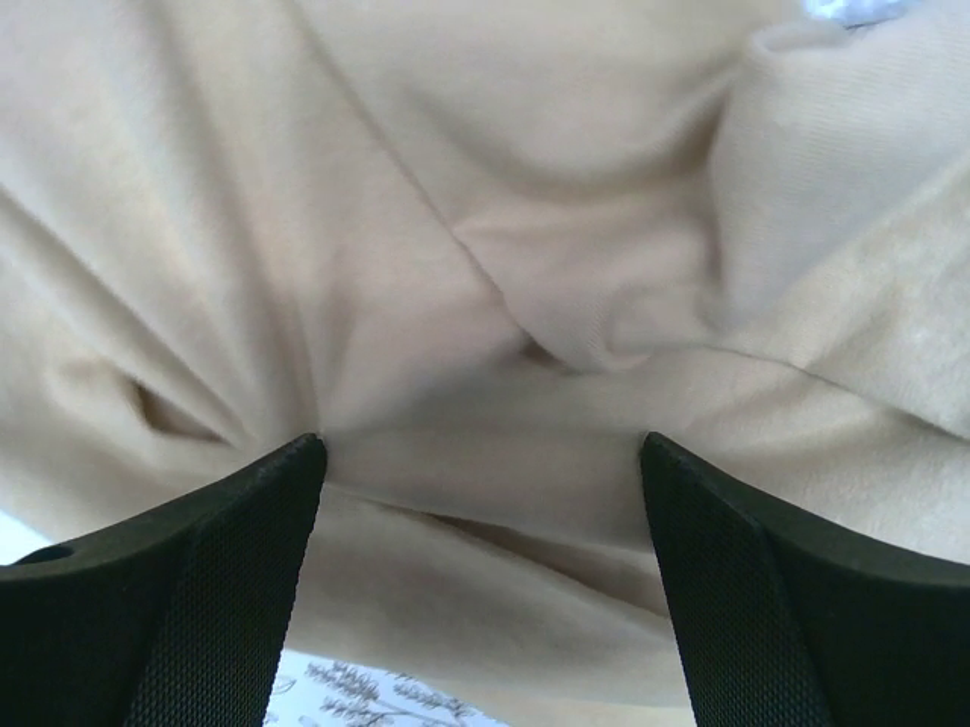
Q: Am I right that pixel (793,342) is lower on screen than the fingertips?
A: No
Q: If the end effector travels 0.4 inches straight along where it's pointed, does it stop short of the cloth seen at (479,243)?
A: Yes
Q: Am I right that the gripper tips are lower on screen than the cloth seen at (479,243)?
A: Yes
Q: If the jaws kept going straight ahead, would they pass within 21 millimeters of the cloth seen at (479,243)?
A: No
